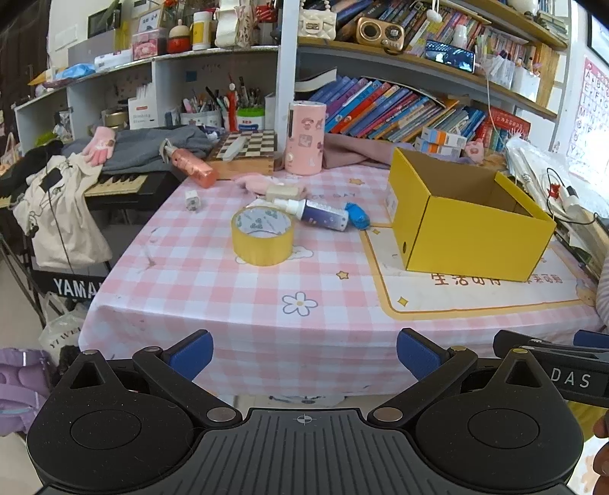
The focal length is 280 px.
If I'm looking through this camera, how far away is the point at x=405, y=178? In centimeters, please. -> 40.3 centimetres.
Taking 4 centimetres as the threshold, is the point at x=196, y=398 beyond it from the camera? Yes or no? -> Yes.
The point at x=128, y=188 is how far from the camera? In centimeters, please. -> 49.9 centimetres.
